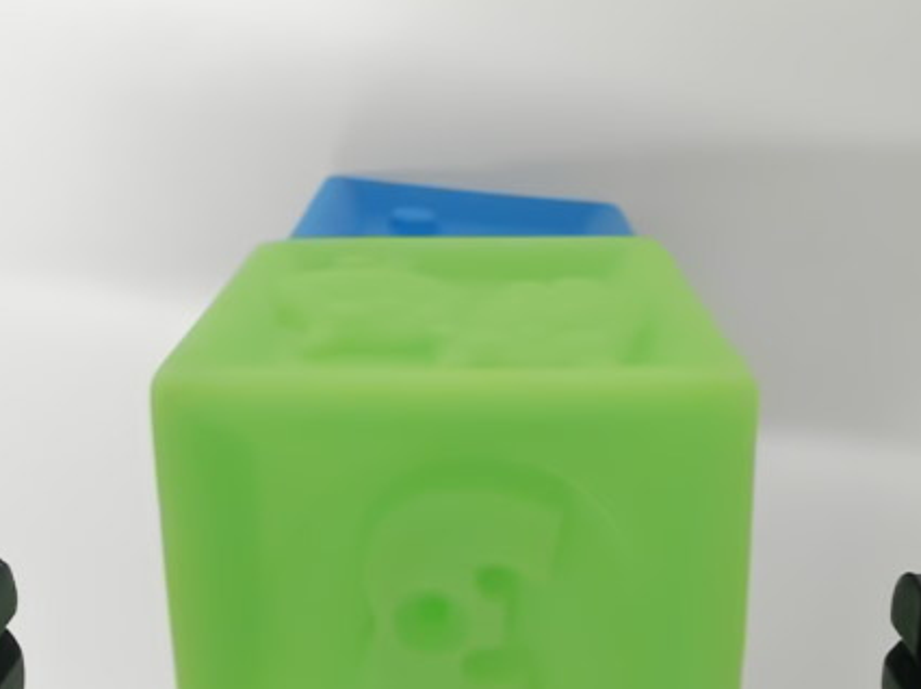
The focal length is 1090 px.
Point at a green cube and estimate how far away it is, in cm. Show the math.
Location: (456, 460)
Endpoints: (163, 530), (748, 530)
Size in the image = 748 - 163 = 585 px
Actual size ≈ 5.4 cm
Depth = focal length · actual size / size in the image = 1090 · 5.4 / 585 = 10.1 cm
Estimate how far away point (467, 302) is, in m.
0.124
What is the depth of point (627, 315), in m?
0.120
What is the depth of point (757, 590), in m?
0.220
